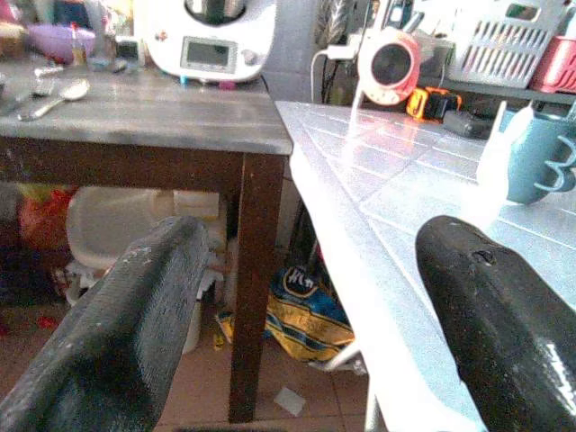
distance camera to pixel 322,418: 0.940 m
pixel 23,52 camera distance: 0.843 m
pixel 129,408-pixel 35,136 closer to camera: pixel 129,408
lens-to-pixel 314,203 distance: 0.387 m
lens-to-pixel 554,81 distance: 0.891 m
pixel 298,156 depth estimate: 0.496 m
